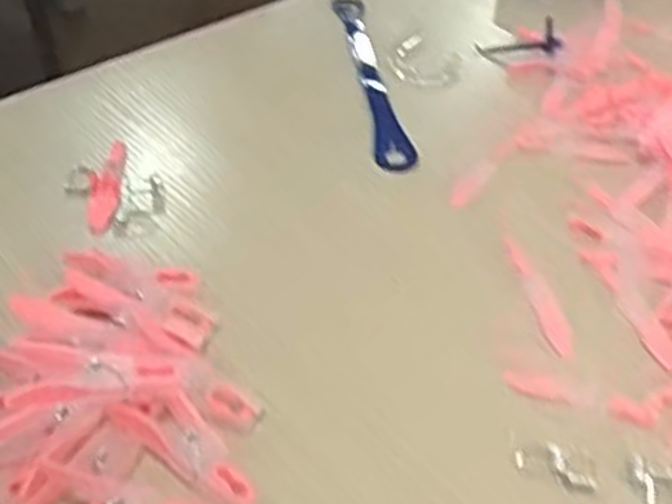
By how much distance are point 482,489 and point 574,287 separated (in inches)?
5.47

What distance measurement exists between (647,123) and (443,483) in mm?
316

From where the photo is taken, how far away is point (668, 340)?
49.7 centimetres

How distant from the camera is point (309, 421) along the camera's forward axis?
1.477ft

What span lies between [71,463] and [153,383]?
0.161 ft

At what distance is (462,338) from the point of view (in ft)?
1.593

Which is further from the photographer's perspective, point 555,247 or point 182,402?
point 555,247

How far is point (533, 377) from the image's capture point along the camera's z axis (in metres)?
0.474

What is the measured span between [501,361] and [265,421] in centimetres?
12.6

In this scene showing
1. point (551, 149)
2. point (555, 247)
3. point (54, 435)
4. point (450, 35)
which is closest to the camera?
point (54, 435)

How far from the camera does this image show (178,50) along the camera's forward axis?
0.674m

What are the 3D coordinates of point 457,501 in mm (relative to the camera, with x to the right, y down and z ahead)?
(56, 113, 432)

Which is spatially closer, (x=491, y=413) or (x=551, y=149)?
(x=491, y=413)

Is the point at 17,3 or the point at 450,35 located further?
the point at 17,3

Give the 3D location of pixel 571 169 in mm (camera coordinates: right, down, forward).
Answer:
(155, -55, 597)

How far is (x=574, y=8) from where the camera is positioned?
0.746m

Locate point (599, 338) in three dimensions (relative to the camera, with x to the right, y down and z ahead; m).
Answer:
(0.140, 0.046, 0.493)

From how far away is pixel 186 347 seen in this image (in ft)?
1.530

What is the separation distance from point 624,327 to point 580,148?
15.7 cm

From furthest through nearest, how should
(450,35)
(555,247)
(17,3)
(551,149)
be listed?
(17,3), (450,35), (551,149), (555,247)

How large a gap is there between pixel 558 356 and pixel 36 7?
4.981 feet

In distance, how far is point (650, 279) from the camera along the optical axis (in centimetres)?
52.7

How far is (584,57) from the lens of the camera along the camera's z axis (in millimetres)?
682
